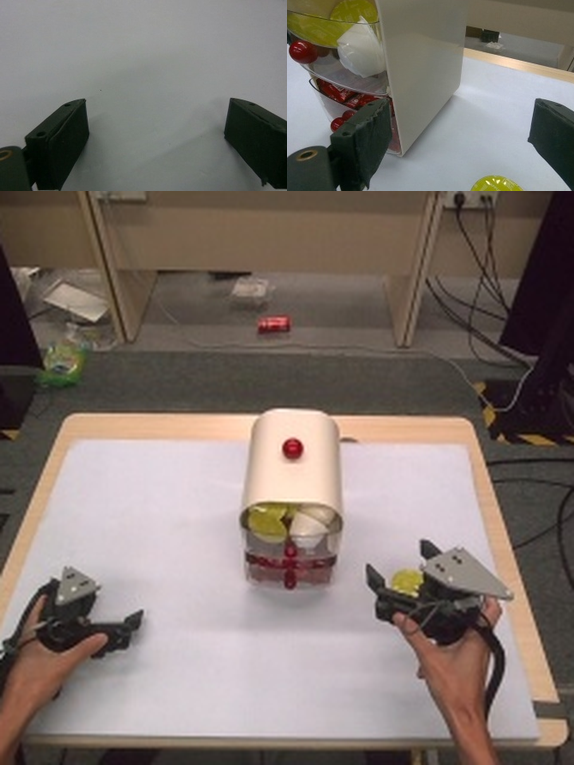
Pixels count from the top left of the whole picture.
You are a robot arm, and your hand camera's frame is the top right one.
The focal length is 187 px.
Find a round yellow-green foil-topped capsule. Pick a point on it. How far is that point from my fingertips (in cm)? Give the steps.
Where the fingertips would meet: at (458, 106), depth ≈ 11.2 cm
Round yellow-green foil-topped capsule: at (497, 187), depth ≈ 16.4 cm
Forward = object depth − fingertip depth = 16.4 − 11.2 = 5.2 cm
Right of the fingertips ≈ 3.9 cm
Down from the fingertips ≈ 7.6 cm
Total distance = √(forward² + right² + down²) = √(5.2² + 3.9² + 7.6²) = 10.0 cm
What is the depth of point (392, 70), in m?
0.140
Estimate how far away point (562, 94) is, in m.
0.341
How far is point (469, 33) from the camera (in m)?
2.353
